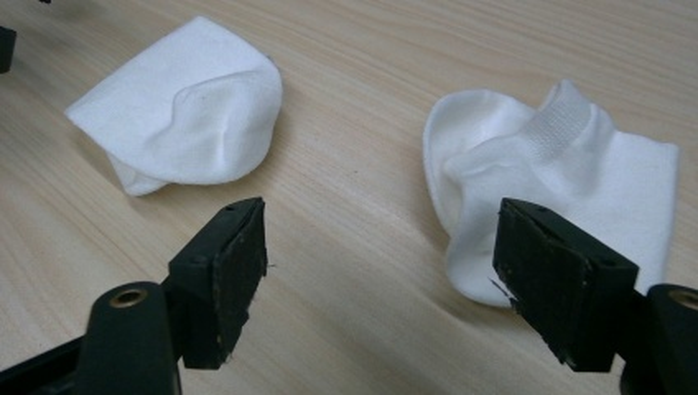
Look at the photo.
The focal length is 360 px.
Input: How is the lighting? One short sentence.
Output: The lighting is soft and somewhat dim, with faint shadows.
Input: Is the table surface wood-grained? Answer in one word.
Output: Yes
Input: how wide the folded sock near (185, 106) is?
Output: ~8.4 cm
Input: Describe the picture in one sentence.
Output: Two white, sock-like fabric items lie on a light wood-grain surface, with a black gripper's jaws in the foreground.
